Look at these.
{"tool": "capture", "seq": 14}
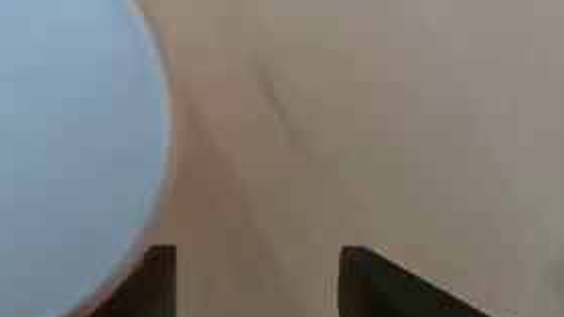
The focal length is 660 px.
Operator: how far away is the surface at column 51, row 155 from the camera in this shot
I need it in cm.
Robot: 6.5 cm
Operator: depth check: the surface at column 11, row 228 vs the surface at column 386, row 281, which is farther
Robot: the surface at column 386, row 281
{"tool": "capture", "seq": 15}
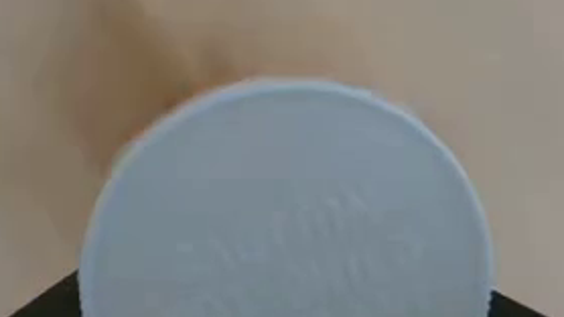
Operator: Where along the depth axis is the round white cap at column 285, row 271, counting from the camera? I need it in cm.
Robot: 7.1 cm
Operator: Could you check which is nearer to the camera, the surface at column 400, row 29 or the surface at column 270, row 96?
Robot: the surface at column 270, row 96
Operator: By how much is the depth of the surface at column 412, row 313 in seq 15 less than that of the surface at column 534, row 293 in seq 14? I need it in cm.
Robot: 6.3 cm
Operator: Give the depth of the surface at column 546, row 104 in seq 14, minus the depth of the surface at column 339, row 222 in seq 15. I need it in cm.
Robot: 6.8 cm
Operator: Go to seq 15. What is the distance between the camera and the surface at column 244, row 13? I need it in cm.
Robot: 13.2 cm
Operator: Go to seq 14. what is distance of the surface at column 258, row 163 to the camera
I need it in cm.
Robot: 13.0 cm
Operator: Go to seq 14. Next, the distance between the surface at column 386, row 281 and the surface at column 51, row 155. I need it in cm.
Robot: 5.0 cm
